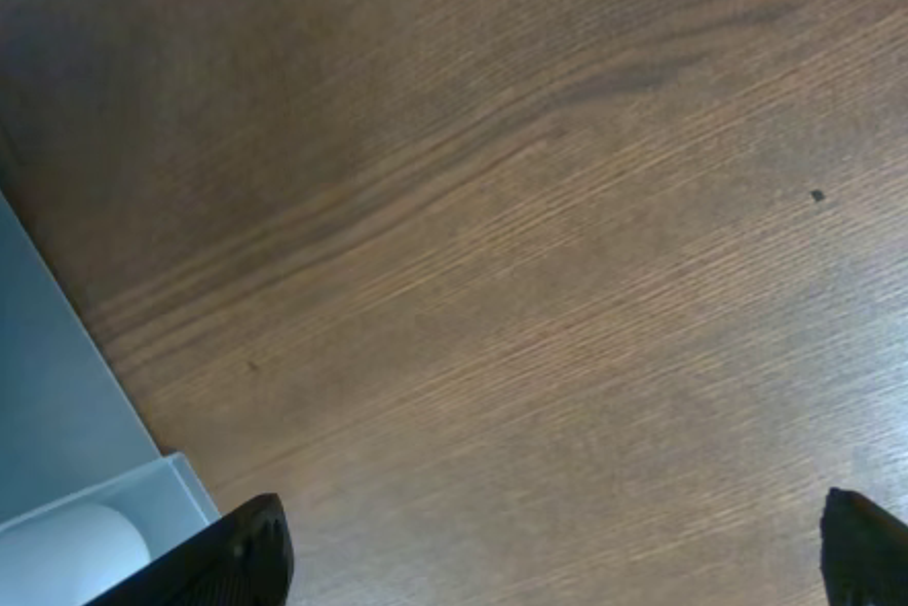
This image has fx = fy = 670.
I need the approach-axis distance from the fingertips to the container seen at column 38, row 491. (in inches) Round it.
8 inches along the approach axis.
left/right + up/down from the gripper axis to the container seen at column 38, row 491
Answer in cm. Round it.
To line the gripper up with the container seen at column 38, row 491 in its own frame, it should move 26 centimetres left and 17 centimetres down.
